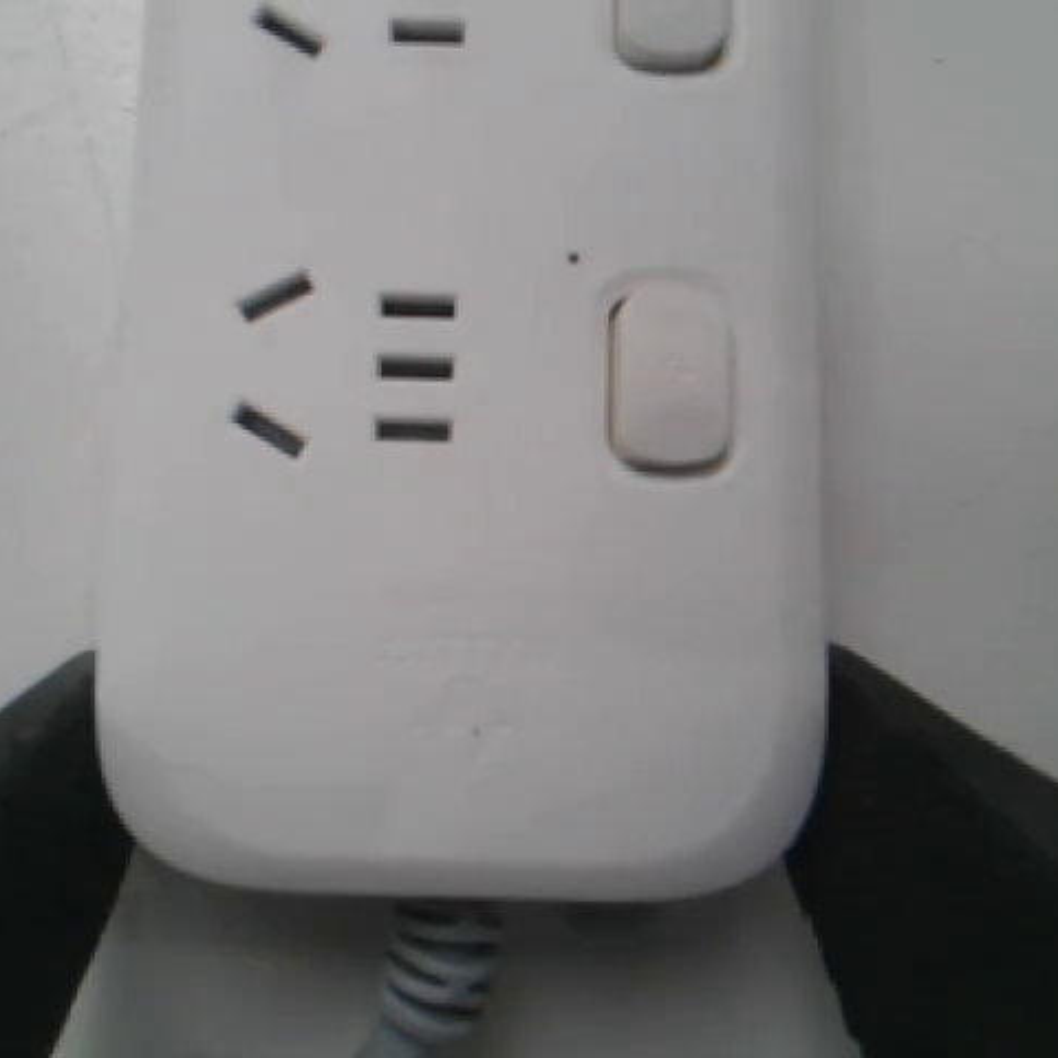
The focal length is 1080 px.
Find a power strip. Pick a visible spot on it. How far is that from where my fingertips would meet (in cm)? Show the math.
Where the fingertips would meet: at (465, 769), depth ~ 12.0 cm
Power strip: at (457, 552), depth ~ 10.2 cm
Ahead = object depth - fingertip depth = 10.2 - 12.0 = -1.8 cm
Right of the fingertips ~ -0.1 cm
Down from the fingertips ~ -2.5 cm
Total distance = sqrt(ahead**2 + right**2 + down**2) = sqrt((-1.8)**2 + (-0.1)**2 + (-2.5)**2) = 3.1 cm
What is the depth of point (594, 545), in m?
0.102
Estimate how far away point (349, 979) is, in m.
0.125
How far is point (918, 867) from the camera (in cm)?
7.7
